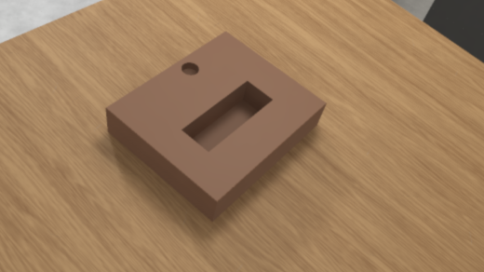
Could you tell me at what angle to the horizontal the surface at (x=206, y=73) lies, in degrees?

0

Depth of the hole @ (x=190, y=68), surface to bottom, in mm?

10

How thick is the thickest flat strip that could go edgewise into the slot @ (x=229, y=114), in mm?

39

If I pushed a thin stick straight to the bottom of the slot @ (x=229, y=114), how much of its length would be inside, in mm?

33

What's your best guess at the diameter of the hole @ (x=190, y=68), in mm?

20

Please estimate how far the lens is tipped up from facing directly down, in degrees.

39

